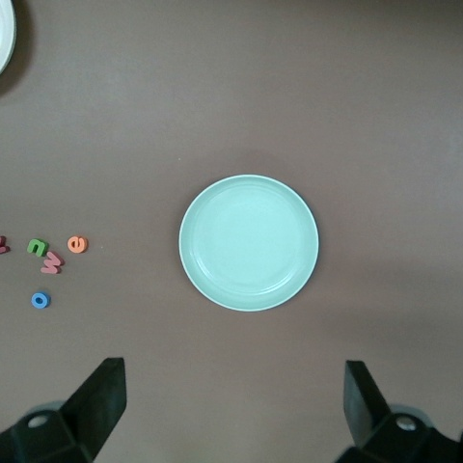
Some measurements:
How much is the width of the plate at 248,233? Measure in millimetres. 199 millimetres
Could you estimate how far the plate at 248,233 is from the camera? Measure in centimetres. 54.9 centimetres
